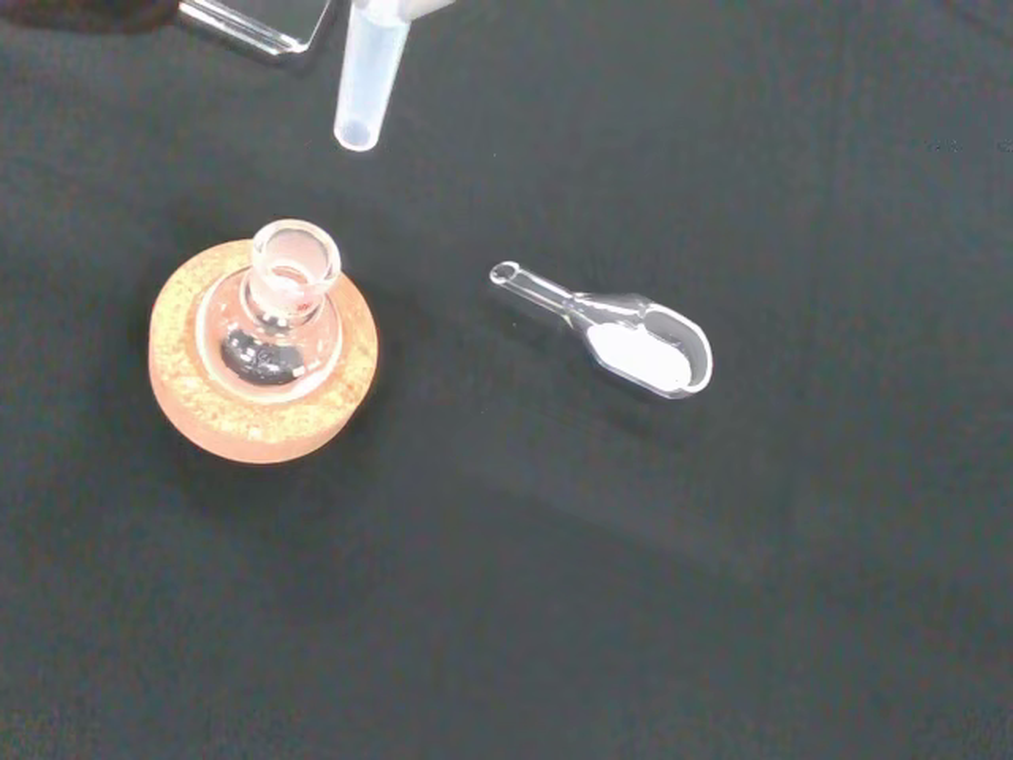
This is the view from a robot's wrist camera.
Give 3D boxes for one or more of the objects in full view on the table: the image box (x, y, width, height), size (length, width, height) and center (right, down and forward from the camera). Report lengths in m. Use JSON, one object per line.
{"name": "glass weighing scoop", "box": [489, 261, 223, 138], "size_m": [0.104, 0.032, 0.022], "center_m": [0.042, -0.022, 0.422]}

